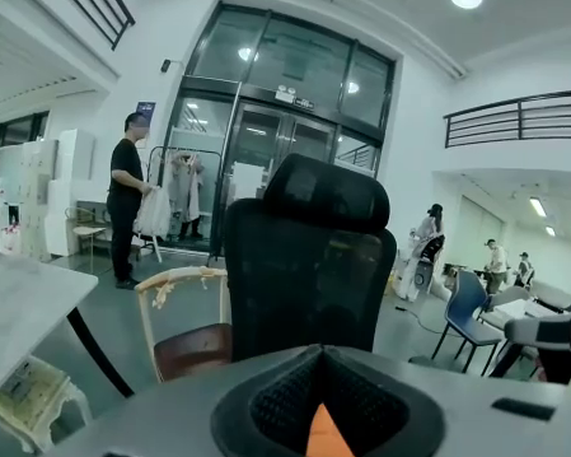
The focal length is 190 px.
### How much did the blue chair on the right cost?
The photo can't tell me that.

### Tell me if the chair at (308, 284) is farther away than point (188, 176). Reply YES or NO.
NO

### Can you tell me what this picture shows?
It shows a wide-angle view of an indoor workspace with chairs, tables, a tall glass entrance and a few people around the room.

### Under 7m from the camera, point (379, 111)? Reply YES or NO.
YES

### Let me know the depth of point (300, 278). Give it in meters.
0.49m

### What's the camera's distance to point (383, 155), in meters?
3.10m

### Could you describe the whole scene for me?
This is a high-ceilinged room with white walls, a tall dark-framed glass entrance and upper-level railings. A high-backed black chair faces the camera across a dark tabletop, with other chairs and tables to either side. A person in dark clothes stands near a rack of hanging garments on the left, and more people are on the right.

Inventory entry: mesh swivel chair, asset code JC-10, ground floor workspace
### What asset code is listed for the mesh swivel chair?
The listed asset code is JC-10.

